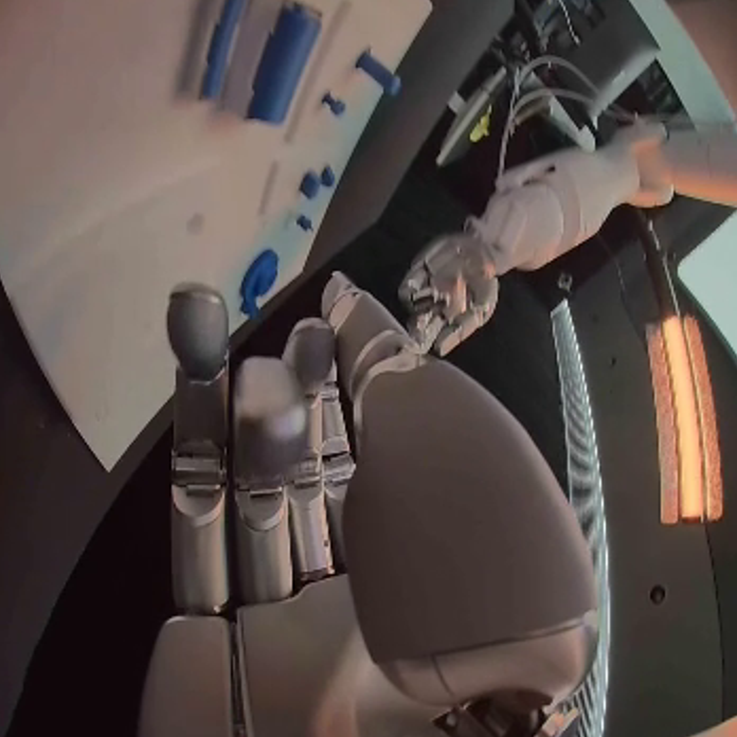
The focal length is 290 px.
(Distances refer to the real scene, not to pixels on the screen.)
The Euclidean distance from the spot at column 405, row 98 to the spot at column 178, row 149 measures 373 mm.
The distance of the spot at column 140, row 248 from the spot at column 208, row 174 is about 61 mm.
The picture puts the spot at column 174, row 263 at a depth of 191 mm.
Along the camera's viewing axis, the spot at column 178, row 149 is 132 mm out.
Between the spot at column 140, row 248 and the spot at column 405, row 98, the nearer to the camera turns out to be the spot at column 140, row 248.
